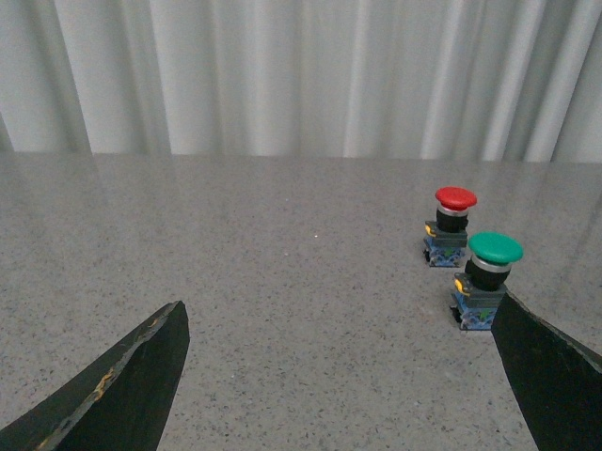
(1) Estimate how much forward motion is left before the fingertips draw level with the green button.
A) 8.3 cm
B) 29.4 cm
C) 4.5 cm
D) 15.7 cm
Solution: D
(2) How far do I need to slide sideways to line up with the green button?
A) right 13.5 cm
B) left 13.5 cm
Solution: A
